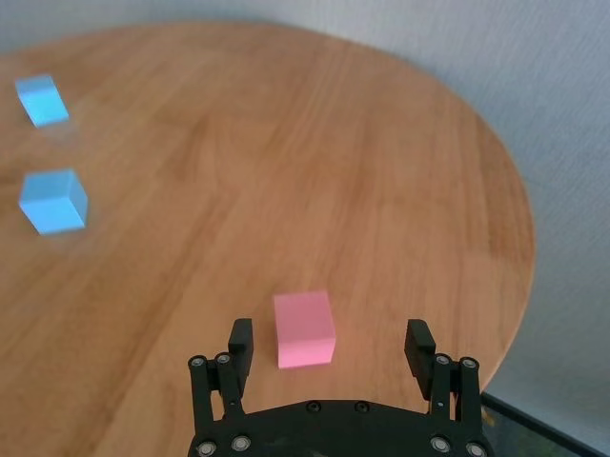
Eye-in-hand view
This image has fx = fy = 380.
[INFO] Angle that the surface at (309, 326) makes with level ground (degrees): 1 deg
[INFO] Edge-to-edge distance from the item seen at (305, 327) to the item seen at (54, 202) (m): 0.16 m
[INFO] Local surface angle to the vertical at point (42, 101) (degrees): 1 deg
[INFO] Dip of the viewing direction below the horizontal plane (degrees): 48 deg
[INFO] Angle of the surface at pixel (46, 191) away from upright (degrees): 89 deg
